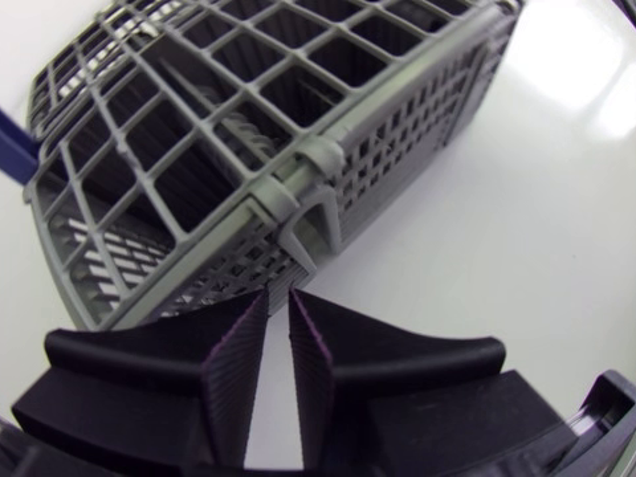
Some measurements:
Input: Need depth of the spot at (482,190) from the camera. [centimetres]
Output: 17.1 cm
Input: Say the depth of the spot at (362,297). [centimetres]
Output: 16.4 cm
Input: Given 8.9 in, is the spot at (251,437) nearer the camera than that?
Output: yes
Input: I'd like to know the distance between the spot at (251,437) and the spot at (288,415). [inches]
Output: 1.1 in
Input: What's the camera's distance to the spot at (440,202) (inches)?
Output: 6.8 in
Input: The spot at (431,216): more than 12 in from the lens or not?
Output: no
